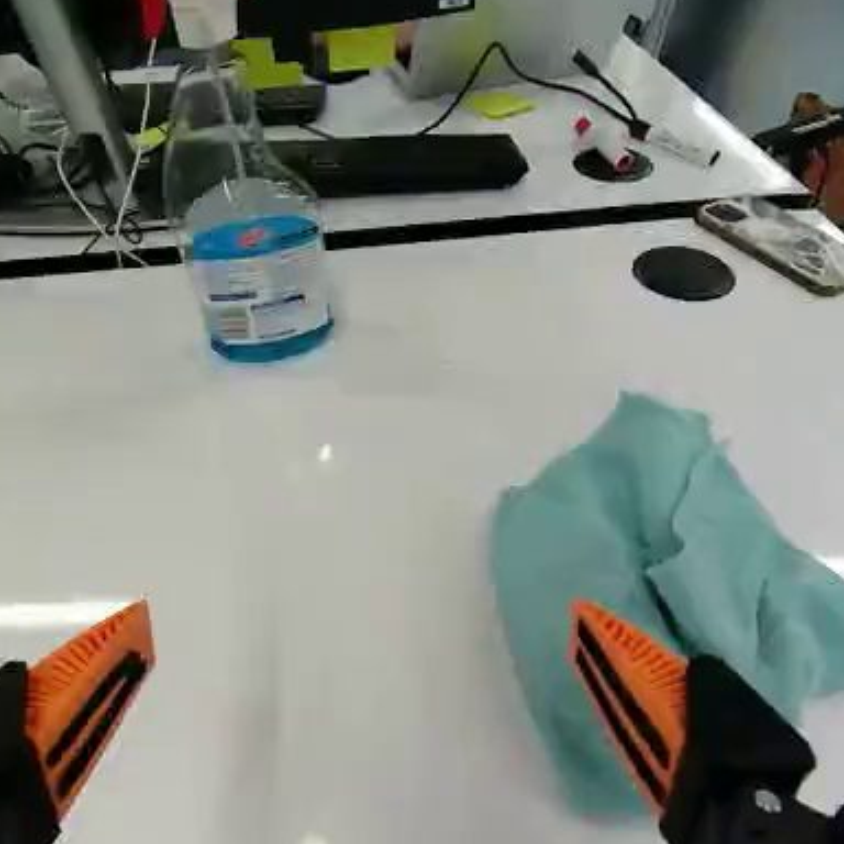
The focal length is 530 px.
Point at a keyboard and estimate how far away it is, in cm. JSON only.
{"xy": [401, 165], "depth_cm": 59.2}
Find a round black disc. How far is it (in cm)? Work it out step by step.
Position in the image: (684, 273)
Edge pixels: (631, 273), (733, 273)
Size in the image = 733 - 631 = 102 px
Actual size ≈ 9.3 cm
Depth = focal length * actual size / size in the image = 530 * 9.3 / 102 = 48.3 cm
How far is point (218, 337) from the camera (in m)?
0.433
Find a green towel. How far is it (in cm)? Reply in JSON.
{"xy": [645, 548], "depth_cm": 28.9}
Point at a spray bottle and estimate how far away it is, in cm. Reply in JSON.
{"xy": [258, 282], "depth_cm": 39.6}
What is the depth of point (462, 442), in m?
0.385
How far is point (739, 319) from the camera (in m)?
0.454
